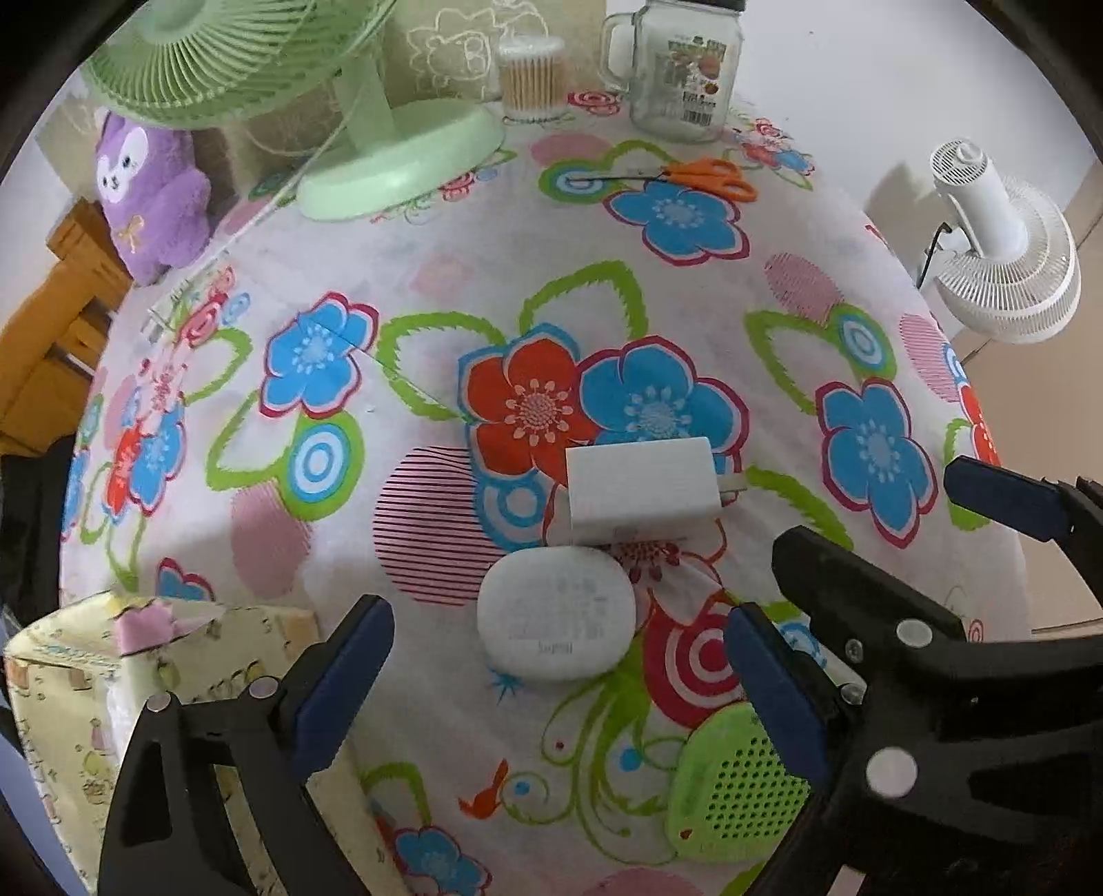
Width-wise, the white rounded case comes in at 5 centimeters.
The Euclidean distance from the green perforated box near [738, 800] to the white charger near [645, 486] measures 13 centimeters.
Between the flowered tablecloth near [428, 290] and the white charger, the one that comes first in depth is the white charger.
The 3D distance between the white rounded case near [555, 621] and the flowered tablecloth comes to 17 centimeters.
